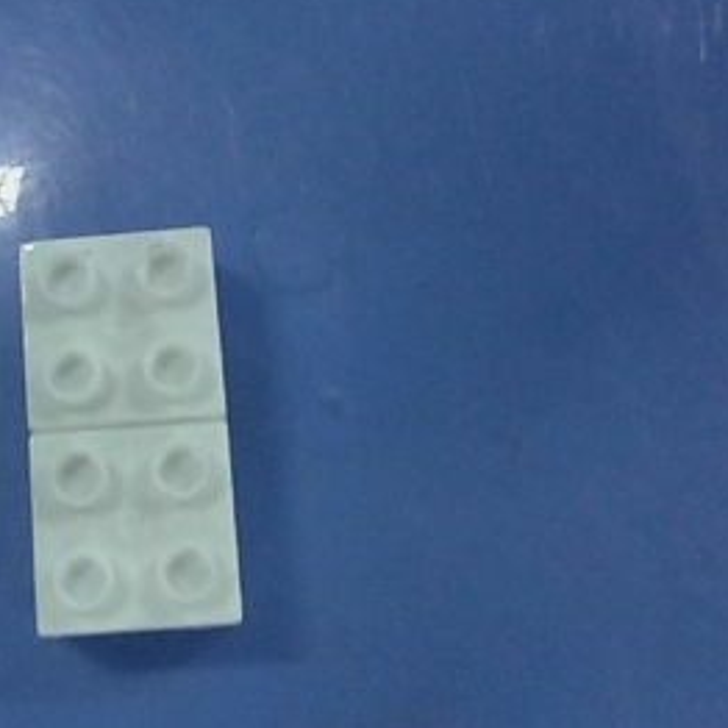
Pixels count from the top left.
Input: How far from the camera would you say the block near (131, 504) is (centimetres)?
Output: 20.2 centimetres.
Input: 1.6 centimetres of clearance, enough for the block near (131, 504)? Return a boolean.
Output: False
